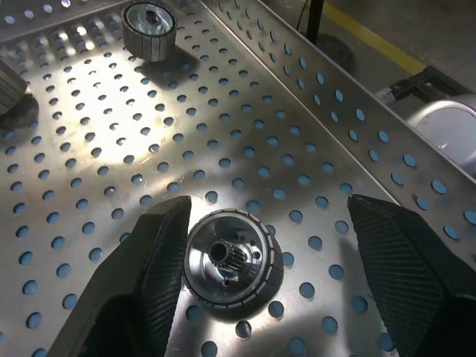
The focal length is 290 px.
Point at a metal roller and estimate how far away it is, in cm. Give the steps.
Pixel: (149, 25)
Edges: (123, 31), (175, 31)
Apparent span = 175 - 123 = 52 px
Physical span ≈ 3.5 cm
Distance from the camera = focal length * physical span / apparent span = 290 * 3.5 / 52 = 19.5 cm
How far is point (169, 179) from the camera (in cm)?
14.9
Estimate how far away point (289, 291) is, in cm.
11.6
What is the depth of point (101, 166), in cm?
15.7
